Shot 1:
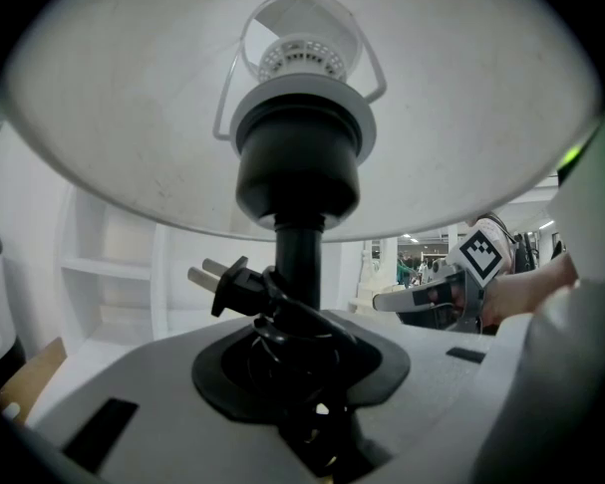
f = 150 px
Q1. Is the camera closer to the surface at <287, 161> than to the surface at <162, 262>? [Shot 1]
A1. Yes.

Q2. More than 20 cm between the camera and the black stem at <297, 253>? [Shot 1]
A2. No.

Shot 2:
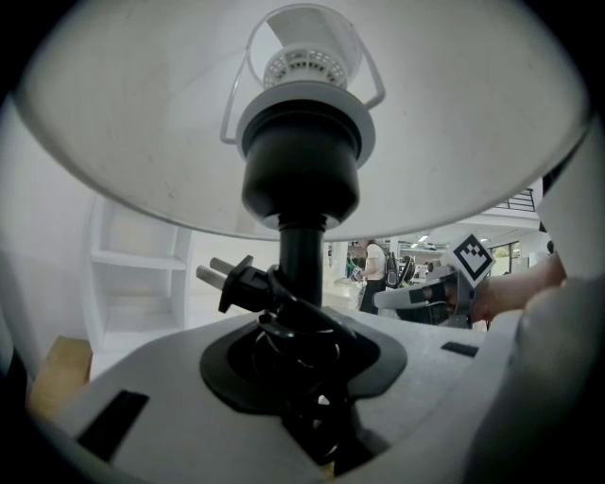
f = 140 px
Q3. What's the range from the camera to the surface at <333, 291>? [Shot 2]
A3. 143.1 cm.

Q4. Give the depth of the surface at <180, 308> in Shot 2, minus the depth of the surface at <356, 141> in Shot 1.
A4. 24.9 cm.

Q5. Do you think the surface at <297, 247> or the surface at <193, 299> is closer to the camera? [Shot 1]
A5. The surface at <297, 247>.

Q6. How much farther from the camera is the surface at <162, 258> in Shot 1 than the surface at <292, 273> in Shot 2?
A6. 32.0 cm.

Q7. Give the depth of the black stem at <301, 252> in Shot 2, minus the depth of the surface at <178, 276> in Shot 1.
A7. -38.5 cm.

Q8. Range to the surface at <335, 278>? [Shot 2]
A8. 173.6 cm.

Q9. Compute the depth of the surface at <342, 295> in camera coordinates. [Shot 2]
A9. 131.8 cm.

